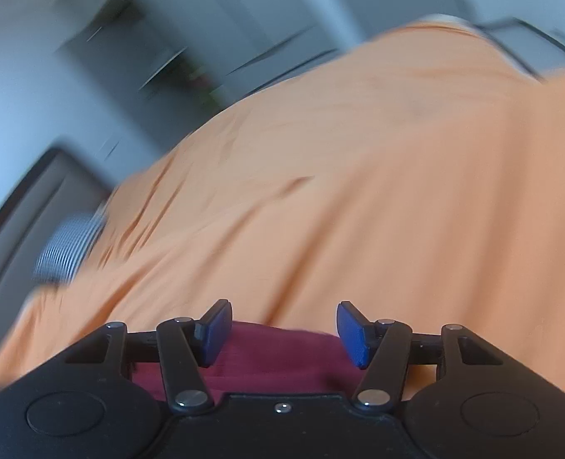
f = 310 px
What distance is the point at column 390, row 157 from the camera at? Report lengths in inches. Use a full sentence.
The camera's distance to the point at column 390, row 157 comes out to 10.8 inches.
nearer the camera? the point at column 101, row 351 or the point at column 421, row 209
Use a full sentence.
Of the point at column 101, row 351 and the point at column 421, row 209, the lower depth value goes to the point at column 101, row 351.
Where along the depth axis is the point at column 119, row 214, counting from the camera? Report lengths in inches. Use a full sentence.
In camera coordinates, the point at column 119, row 214 has a depth of 55.8 inches.
Which is further off, the point at column 70, row 335 or the point at column 112, row 122? Use a full sentence.
Between the point at column 112, row 122 and the point at column 70, row 335, the one that lies farther from the camera is the point at column 112, row 122.
